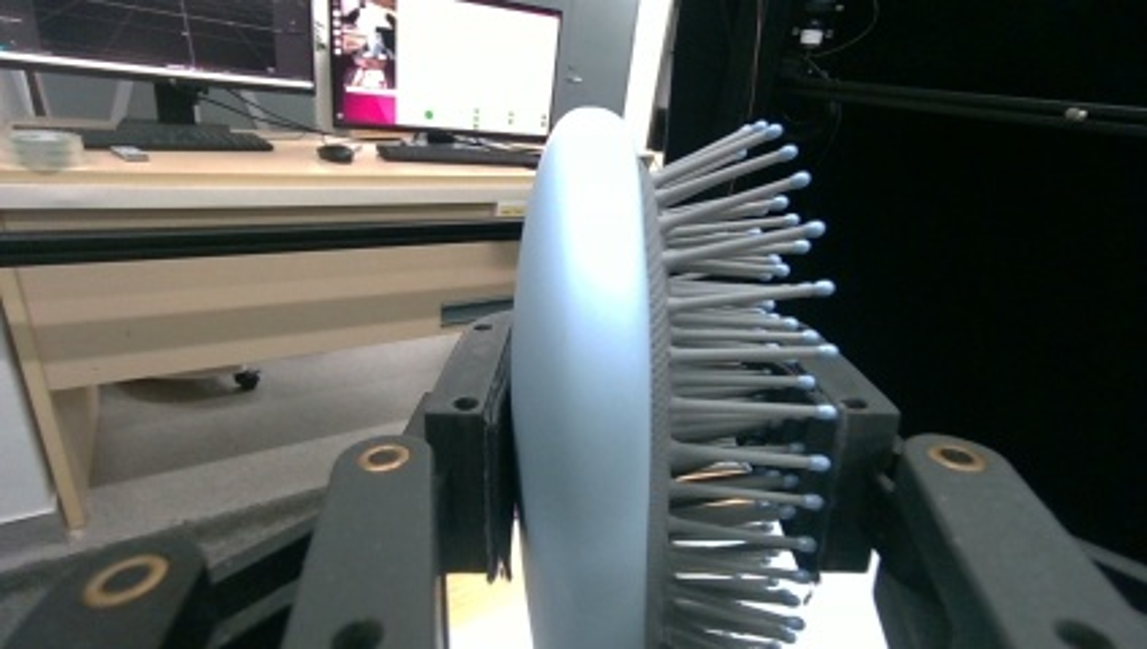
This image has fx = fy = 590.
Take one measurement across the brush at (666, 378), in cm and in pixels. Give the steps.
True span: about 4.6 cm
Edges: (512, 378), (815, 378)
Span in the image = 815 - 512 = 303 px
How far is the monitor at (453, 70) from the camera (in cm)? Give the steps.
True span: about 60.6 cm
Edges: (331, 70), (555, 70)
Span in the image = 555 - 331 = 224 px
Distance from the camera = focal length * true span / span in the image = 590 * 60.6 / 224 = 159.6 cm
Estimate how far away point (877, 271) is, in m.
1.297
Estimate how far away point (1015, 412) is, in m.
1.077
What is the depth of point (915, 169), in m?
1.174
